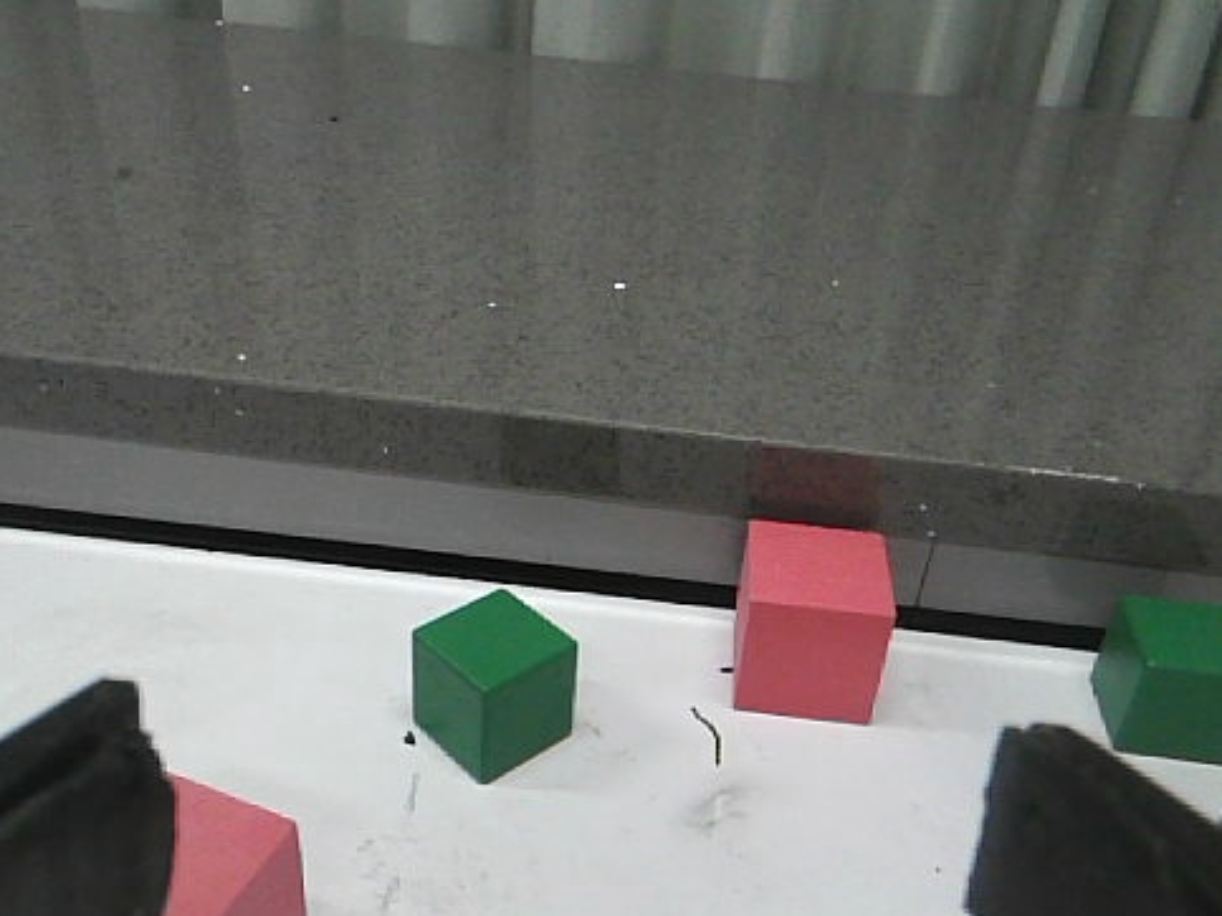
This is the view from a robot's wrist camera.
Operator: Before I pick it up, is the green cube near [494, 669] wider than 0.1 m?
Robot: nope
Operator: Can you tell whether the pink cube near [815, 613] is broader than 0.05 m?
Robot: yep
Operator: Please tell me the depth of the pink cube near [815, 613] as seen from the camera. (Unit: metres)
Robot: 0.504 m
